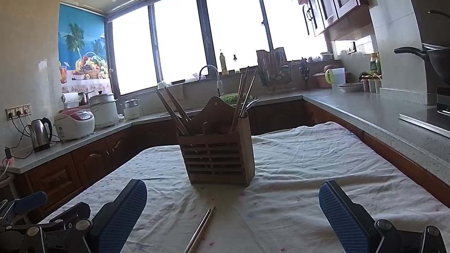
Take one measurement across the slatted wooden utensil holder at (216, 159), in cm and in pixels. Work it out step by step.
Actual span ~ 15.5 cm
Opposite edges: (185, 167), (252, 148)
Apparent span = sqrt((252 - 185)**2 + (167 - 148)**2) = 70 px
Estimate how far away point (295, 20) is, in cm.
197.6
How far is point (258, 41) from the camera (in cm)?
208.5
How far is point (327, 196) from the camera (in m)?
0.094
